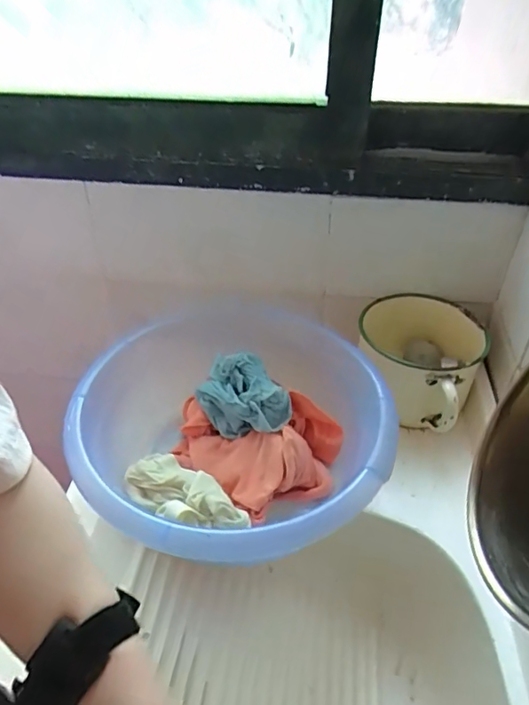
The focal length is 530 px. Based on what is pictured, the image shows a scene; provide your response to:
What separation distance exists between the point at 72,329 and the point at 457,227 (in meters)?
0.54

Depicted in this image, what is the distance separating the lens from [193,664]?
486 mm

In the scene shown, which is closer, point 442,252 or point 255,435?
point 255,435

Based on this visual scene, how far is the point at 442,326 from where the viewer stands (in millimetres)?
674

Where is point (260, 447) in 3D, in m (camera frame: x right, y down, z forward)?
(-0.004, 0.099, 0.556)

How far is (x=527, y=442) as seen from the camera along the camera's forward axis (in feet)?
1.05

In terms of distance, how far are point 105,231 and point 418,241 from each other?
39.3cm

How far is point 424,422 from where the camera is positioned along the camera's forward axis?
62.0 centimetres

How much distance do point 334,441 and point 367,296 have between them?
0.721 feet

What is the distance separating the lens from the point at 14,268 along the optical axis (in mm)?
722

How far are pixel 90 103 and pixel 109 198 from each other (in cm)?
10.5

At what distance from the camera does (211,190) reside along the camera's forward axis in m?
0.62

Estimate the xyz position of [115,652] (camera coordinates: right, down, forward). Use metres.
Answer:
(-0.082, 0.166, 0.293)

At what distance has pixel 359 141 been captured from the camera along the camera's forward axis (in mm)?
590

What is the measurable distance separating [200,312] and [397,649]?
0.46 metres

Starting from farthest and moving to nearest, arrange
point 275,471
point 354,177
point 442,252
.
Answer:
point 442,252 → point 354,177 → point 275,471

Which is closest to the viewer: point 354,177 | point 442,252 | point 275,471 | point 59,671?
point 59,671

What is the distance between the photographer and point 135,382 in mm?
691

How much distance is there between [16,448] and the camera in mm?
320

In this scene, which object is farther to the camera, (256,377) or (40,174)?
(40,174)

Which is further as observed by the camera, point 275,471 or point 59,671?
point 275,471

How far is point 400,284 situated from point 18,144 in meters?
0.49

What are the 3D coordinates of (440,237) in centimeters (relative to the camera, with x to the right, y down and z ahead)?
(21.1, -13.8, 63.6)
